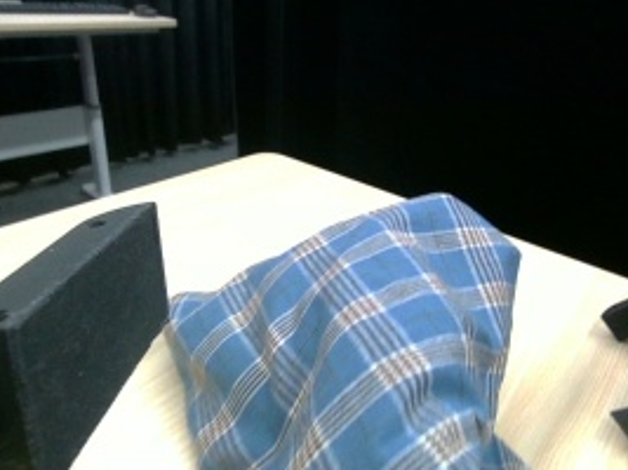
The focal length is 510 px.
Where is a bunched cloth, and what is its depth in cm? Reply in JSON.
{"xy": [368, 348], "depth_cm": 18.7}
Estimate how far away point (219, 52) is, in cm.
258.7
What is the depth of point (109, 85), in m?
2.238
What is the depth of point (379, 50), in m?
1.531
